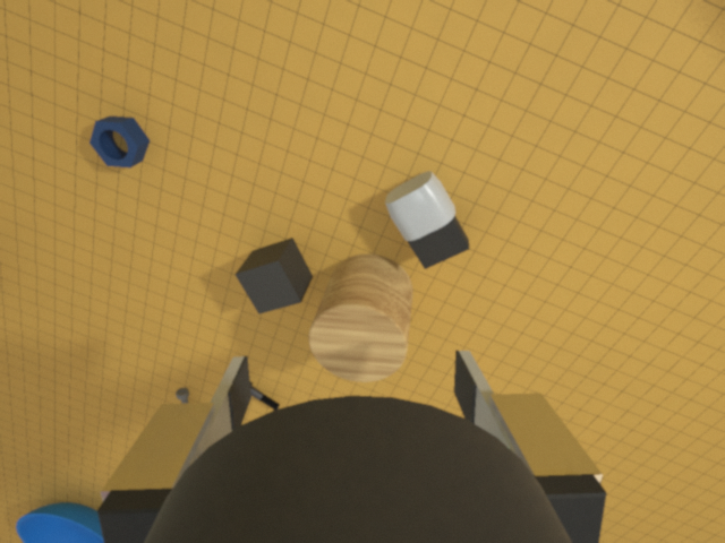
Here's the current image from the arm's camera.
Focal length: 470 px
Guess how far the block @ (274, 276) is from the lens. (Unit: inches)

8.2 in

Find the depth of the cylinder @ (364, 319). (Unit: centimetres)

18.7 cm

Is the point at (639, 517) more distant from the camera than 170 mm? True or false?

True

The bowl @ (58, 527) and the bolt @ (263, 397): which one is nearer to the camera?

The bolt

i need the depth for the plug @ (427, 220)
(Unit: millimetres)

187 mm

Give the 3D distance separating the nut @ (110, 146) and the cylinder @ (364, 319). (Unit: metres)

0.135 m

